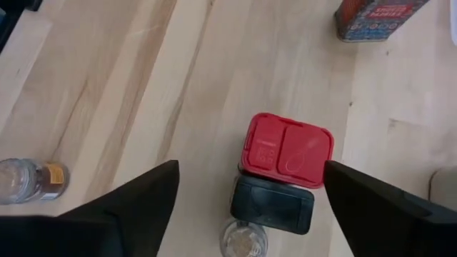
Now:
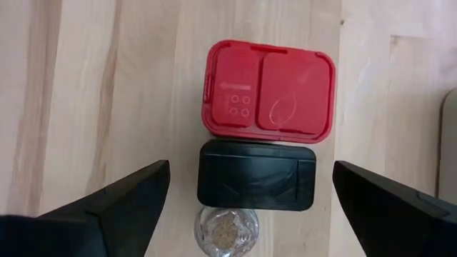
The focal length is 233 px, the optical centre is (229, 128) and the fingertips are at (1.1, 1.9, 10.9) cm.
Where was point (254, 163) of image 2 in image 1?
[270, 194]
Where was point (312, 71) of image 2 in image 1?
[317, 140]
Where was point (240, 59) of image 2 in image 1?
[271, 126]
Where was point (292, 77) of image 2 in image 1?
[303, 142]
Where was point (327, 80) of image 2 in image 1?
[327, 147]
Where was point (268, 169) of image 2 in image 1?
[280, 200]
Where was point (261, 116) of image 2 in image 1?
[280, 164]
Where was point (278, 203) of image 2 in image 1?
[284, 225]
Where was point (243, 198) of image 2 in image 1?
[260, 218]
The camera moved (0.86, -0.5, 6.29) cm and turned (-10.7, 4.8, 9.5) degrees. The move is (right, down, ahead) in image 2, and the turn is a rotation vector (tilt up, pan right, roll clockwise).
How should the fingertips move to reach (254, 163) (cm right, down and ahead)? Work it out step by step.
Same point in image 1: (270, 194)
Lens distortion: small
With the camera's turn undone = (270, 194) rotated by (10.7, -4.8, -9.5) degrees = (256, 143)
Disparity in y = 143 - 163 = -20 px
Pixels from centre = 143 - 128 = 15 px
Depth = (focal length * move down - pixels from centre * move ahead) / disparity = (233 * (-0.5) - 15 * 6.29) / (-20) = (-116.5 - 94.35) / (-20) = -210.85 / (-20) = 10.5 cm
Right of the camera = (x - centre x) * depth / focal length = (254 - 229) * 10.5 / 233 = 1.1 cm
Down from the camera = (y - centre y) * depth / focal length = (163 - 128) * 10.5 / 233 = 1.6 cm
Offset = (right, down, depth) - fingertips = (1.1, 1.6, 10.5) - (1.1, 1.9, 10.9) = (0.0, -0.3, -0.4) cm
Between the fingers? yes
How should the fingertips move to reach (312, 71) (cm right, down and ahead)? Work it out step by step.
Same point in image 1: (317, 140)
Lens distortion: small
With the camera's turn undone = (317, 140) rotated by (10.7, -4.8, -9.5) degrees = (294, 84)
Disparity in x = 294 - 312 = -18 px
Pixels from centre = 294 - 229 = 65 px
Depth = (focal length * move right - pixels from centre * move ahead) / disparity = (233 * 0.86 - 65 * 6.29) / (-18) = (200.38 - 408.85) / (-18) = -208.47 / (-18) = 11.6 cm
Right of the camera = (x - centre x) * depth / focal length = (312 - 229) * 11.6 / 233 = 4.1 cm
Down from the camera = (y - centre y) * depth / focal length = (71 - 128) * 11.6 / 233 = -2.8 cm
Offset = (right, down, depth) - fingertips = (4.1, -2.8, 11.6) - (1.1, 1.9, 10.9) = (3.0, -4.7, 0.7) cm
Between the fingers? no
